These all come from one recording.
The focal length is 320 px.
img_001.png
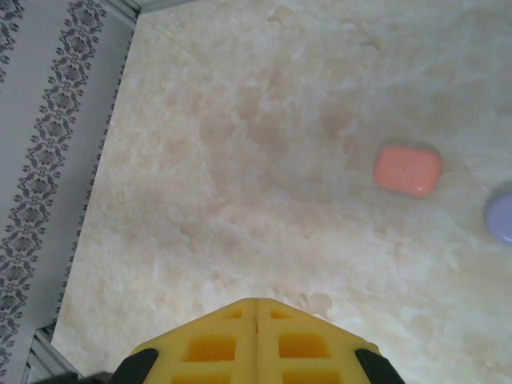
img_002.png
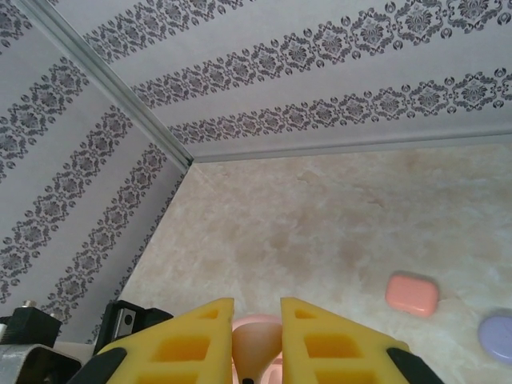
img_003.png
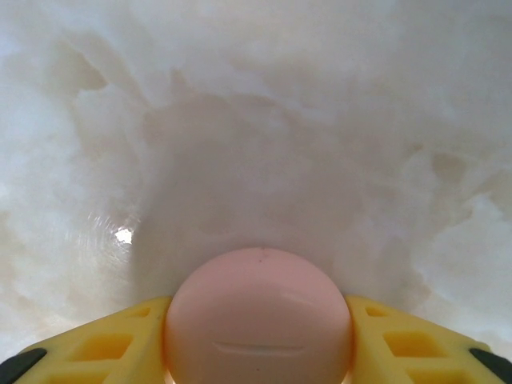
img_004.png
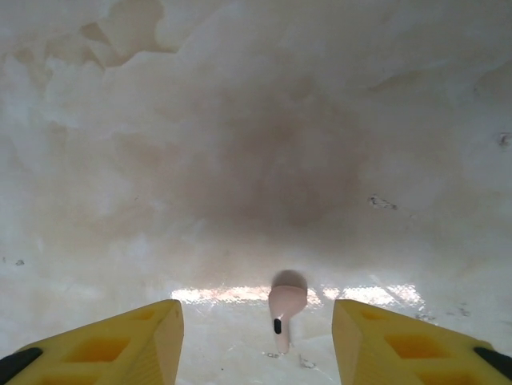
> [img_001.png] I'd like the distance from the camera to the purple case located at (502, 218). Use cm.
26.3
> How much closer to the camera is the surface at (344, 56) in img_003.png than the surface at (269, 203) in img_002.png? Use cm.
56.4
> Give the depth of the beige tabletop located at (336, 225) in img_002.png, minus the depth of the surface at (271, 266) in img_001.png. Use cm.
13.8
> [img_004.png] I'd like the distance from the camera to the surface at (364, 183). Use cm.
12.7
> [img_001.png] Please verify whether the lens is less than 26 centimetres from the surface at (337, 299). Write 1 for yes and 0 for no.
0
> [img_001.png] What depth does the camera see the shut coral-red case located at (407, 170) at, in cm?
30.8
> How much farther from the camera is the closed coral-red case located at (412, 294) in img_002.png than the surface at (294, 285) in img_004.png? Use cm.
25.7
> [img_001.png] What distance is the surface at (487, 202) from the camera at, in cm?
28.5
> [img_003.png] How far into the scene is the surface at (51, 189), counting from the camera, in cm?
8.3
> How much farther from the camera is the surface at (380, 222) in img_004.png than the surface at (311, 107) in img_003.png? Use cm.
5.1
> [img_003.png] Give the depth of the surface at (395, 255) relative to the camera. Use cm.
8.8
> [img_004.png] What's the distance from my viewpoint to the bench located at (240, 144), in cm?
13.3
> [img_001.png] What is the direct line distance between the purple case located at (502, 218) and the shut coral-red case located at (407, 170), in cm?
8.7
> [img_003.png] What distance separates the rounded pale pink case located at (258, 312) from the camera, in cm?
7.3
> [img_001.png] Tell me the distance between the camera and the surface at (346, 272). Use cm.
34.2
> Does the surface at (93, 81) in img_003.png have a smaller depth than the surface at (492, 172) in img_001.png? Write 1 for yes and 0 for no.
1
